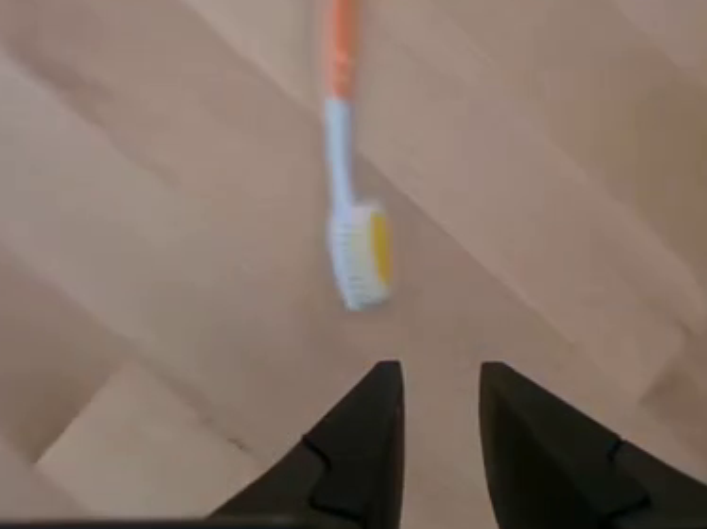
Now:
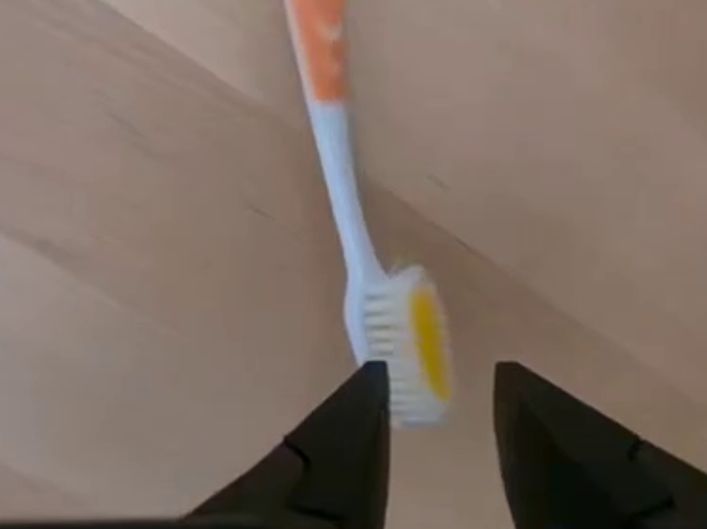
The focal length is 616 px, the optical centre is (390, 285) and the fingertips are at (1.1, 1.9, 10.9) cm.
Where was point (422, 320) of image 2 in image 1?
[376, 232]
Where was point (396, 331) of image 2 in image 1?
[358, 239]
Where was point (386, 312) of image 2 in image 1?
[353, 226]
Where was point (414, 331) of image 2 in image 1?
[371, 240]
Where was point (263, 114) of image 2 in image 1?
[295, 100]
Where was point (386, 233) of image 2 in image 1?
[363, 185]
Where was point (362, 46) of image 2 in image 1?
[366, 77]
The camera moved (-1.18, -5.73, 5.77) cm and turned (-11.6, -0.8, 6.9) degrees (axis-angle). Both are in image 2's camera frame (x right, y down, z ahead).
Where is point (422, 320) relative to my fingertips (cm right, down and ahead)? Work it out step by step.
Match in image 1: (376, 232)
Lens distortion: small
Corrected for the turn = (376, 232) rotated by (11.6, 0.8, -6.9) degrees = (370, 104)
Shift in y = 104 − 320 = -216 px
Pixels from centre = 104 − 285 = -181 px
Depth = (focal length × move down − pixels from centre × move ahead) ÷ shift = (616 × (-5.73) − (-181) × 5.77) ÷ (-216) = (-3529.68 − (-1044.37)) ÷ (-216) = -2485.31 ÷ (-216) = 11.5 cm
Right of the camera = (x − centre x) × depth ÷ focal length = (422 − 390) × 11.5 ÷ 616 = 0.6 cm
Down from the camera = (y − centre y) × depth ÷ focal length = (320 − 285) × 11.5 ÷ 616 = 0.7 cm
Offset = (right, down, depth) − fingertips = (0.6, 0.7, 11.5) − (1.1, 1.9, 10.9) = (-0.5, -1.2, 0.6) cm
Is that point where the fingertips would close? maybe
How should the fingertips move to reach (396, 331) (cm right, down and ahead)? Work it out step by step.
Match in image 1: (358, 239)
Lens distortion: small
Corrected for the turn = (358, 239) rotated by (11.6, 0.8, -6.9) degrees = (352, 114)
Shift in y = 114 − 331 = -217 px
Pixels from centre = 114 − 285 = -171 px
Depth = (focal length × move down − pixels from centre × move ahead) ÷ shift = (616 × (-5.73) − (-171) × 5.77) ÷ (-217) = (-3529.68 − (-986.67)) ÷ (-217) = -2543.01 ÷ (-217) = 11.7 cm
Right of the camera = (x − centre x) × depth ÷ focal length = (396 − 390) × 11.7 ÷ 616 = 0.1 cm
Down from the camera = (y − centre y) × depth ÷ focal length = (331 − 285) × 11.7 ÷ 616 = 0.9 cm
Offset = (right, down, depth) − fingertips = (0.1, 0.9, 11.7) − (1.1, 1.9, 10.9) = (-1.0, -1.0, 0.8) cm
Is that point where the fingertips would close? maybe
